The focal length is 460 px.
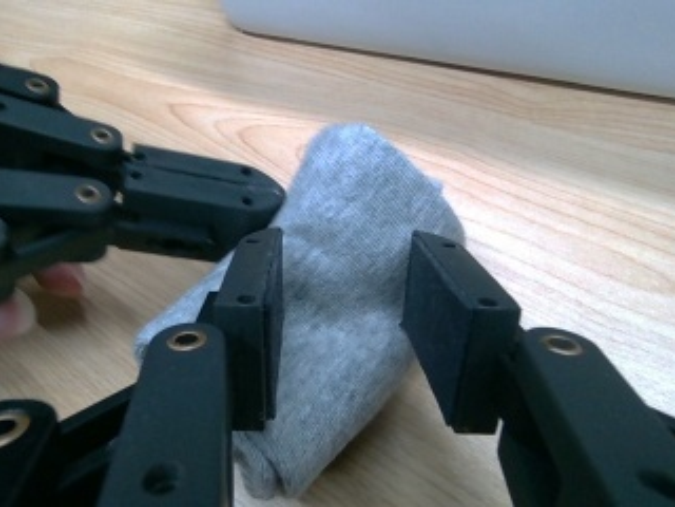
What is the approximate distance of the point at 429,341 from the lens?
84 mm

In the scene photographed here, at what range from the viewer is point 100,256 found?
10.5 cm

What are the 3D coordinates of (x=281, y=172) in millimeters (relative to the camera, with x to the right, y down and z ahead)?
(-21, -30, 171)

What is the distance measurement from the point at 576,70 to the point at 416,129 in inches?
2.23

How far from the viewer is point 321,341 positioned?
0.299 ft

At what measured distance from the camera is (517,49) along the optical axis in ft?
0.548

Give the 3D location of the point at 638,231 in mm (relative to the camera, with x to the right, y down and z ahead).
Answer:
(84, -6, 134)

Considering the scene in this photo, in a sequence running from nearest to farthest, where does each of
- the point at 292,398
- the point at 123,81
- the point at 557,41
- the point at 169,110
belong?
the point at 292,398 < the point at 557,41 < the point at 169,110 < the point at 123,81

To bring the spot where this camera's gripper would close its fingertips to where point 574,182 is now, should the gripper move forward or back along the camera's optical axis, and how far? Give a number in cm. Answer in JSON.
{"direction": "forward", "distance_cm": 3.4}

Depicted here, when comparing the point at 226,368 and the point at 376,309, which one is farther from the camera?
the point at 376,309

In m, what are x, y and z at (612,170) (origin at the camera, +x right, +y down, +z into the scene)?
(0.085, -0.026, 0.147)

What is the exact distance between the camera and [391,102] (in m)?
0.183

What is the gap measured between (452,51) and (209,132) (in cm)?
10.3

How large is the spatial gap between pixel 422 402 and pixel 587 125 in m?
0.110

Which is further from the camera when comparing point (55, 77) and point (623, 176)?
point (55, 77)

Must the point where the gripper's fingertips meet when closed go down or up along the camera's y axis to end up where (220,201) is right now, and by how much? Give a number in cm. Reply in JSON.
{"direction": "up", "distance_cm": 1.9}

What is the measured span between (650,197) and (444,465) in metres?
0.098

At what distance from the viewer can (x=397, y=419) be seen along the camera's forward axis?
115 millimetres

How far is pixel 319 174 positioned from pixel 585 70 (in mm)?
119

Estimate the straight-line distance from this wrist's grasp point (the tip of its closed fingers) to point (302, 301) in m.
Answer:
0.022

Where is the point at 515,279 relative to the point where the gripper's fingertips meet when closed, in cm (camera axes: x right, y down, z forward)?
(4.8, 0.1, 1.8)

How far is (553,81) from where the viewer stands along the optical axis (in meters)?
0.174

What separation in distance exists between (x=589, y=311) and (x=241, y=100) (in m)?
0.157

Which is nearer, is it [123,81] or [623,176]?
[623,176]

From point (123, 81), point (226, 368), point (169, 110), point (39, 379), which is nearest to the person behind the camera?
point (226, 368)

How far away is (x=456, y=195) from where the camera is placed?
15.1cm

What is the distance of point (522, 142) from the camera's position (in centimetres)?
16.0
